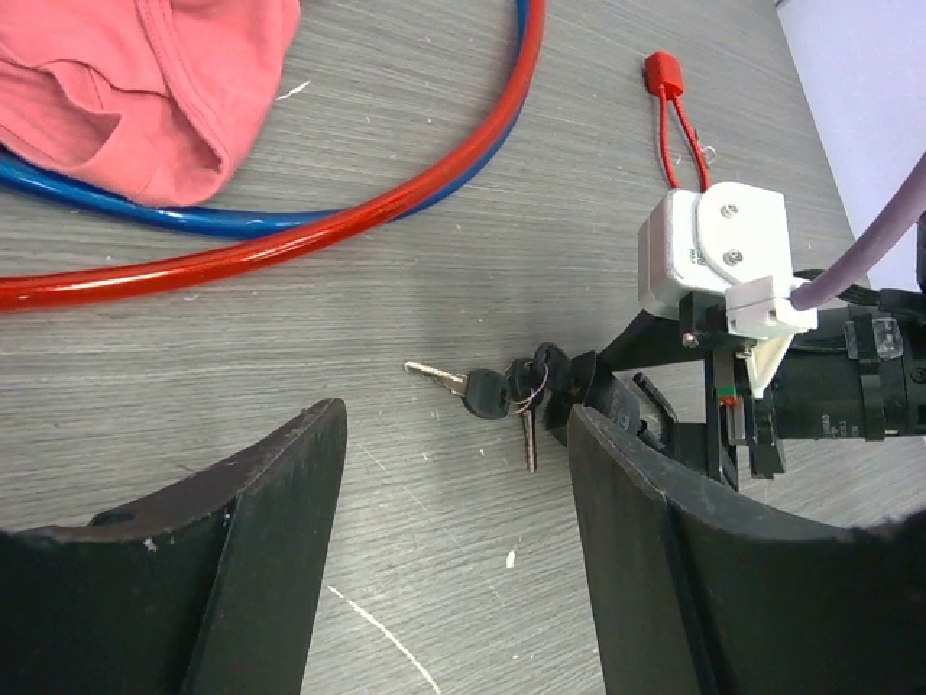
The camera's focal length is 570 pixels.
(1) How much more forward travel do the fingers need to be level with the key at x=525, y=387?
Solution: 9.7 centimetres
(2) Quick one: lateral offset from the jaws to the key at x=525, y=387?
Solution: right by 3.5 centimetres
